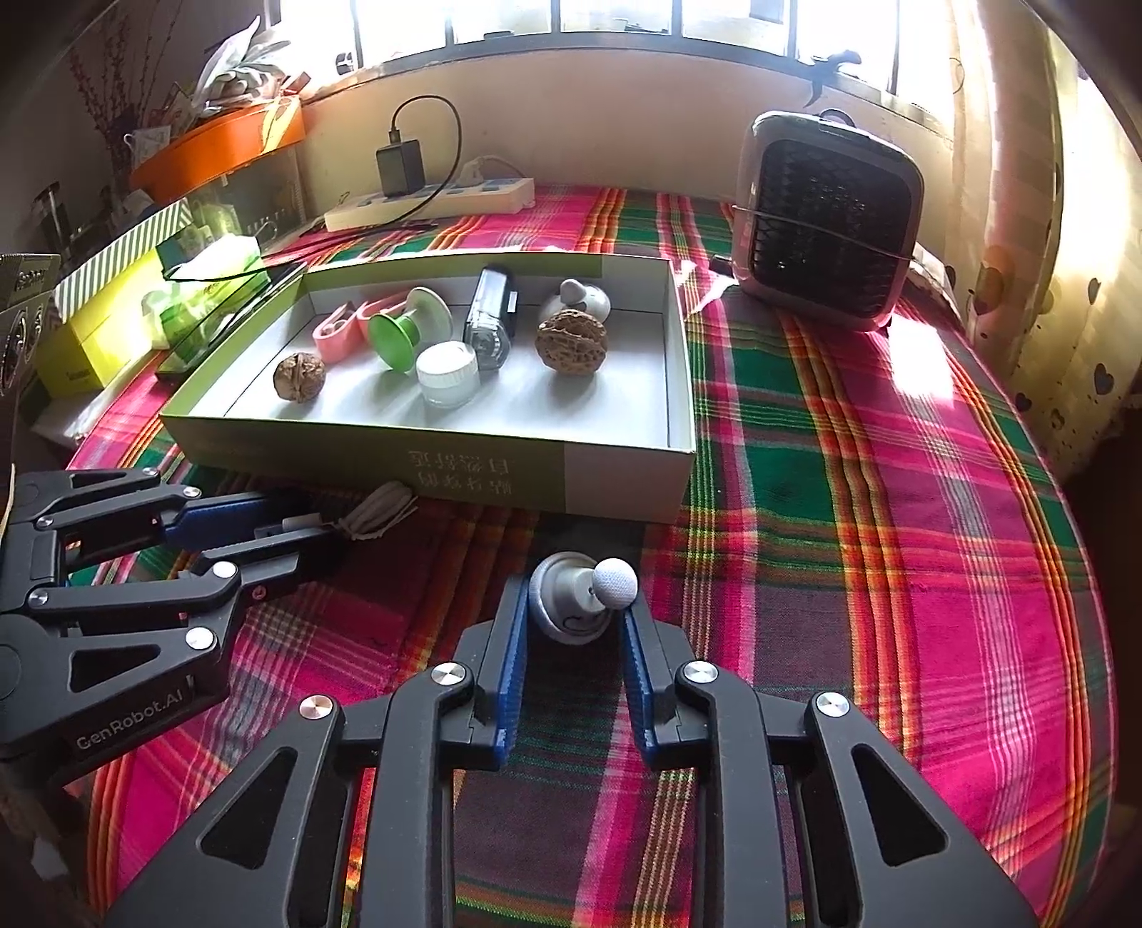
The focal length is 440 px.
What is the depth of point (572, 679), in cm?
11.6
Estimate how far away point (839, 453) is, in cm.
16.8
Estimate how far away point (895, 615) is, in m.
0.119
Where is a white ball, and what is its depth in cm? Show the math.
Pixel: (612, 581)
Edges: (615, 558), (615, 609)
Size in pixels = 609 - 558 = 51 px
Physical size ≈ 1.2 cm
Distance = focal length * physical size / size in pixels = 440 * 1.2 / 51 = 10.4 cm
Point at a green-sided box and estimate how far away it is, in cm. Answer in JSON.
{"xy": [572, 446], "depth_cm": 12.3}
